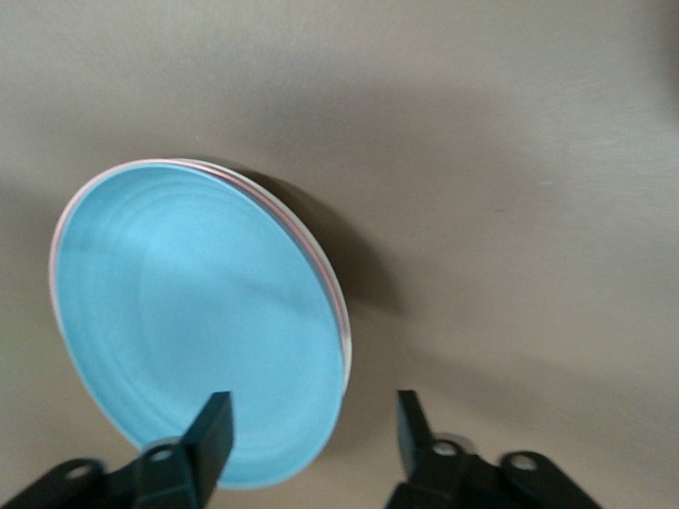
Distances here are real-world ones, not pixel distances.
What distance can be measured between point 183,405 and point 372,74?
24.1 centimetres

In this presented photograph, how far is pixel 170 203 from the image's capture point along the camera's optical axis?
0.801 ft

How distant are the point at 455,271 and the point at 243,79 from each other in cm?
15.4

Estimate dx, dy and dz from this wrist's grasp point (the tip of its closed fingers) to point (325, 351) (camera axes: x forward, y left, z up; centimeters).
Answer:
(6.8, -0.1, 0.6)

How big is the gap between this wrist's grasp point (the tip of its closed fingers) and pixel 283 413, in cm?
9.8

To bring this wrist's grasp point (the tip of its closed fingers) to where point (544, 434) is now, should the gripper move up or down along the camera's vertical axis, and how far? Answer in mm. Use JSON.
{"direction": "down", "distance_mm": 38}

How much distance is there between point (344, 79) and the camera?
20.5 centimetres

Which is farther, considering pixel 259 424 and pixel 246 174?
pixel 259 424

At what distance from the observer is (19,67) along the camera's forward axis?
0.887ft

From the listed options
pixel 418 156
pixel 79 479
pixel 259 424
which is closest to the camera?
pixel 79 479

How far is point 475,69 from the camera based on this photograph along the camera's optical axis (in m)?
0.18

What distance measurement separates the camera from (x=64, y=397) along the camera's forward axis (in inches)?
14.06

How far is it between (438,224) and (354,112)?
0.232 ft

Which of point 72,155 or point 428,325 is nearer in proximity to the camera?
point 428,325

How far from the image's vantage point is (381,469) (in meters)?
0.27

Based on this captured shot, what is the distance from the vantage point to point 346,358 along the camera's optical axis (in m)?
0.21

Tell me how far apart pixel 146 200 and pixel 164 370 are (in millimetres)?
116

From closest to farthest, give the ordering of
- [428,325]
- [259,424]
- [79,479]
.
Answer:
[79,479], [428,325], [259,424]

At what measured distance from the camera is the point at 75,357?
0.27 m

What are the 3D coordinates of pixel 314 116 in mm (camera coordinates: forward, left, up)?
(215, 14, 73)

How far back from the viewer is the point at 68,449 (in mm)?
377

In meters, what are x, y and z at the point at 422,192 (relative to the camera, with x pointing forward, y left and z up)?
(0.208, -0.041, 0.032)

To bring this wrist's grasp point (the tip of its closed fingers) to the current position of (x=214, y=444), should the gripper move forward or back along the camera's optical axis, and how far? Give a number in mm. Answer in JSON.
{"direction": "back", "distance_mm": 34}

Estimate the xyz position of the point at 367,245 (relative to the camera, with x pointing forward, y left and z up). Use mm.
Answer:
(226, -14, 6)

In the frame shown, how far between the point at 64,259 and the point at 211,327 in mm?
100

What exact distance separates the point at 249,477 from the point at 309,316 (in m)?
0.11

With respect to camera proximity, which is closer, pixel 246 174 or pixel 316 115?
pixel 316 115
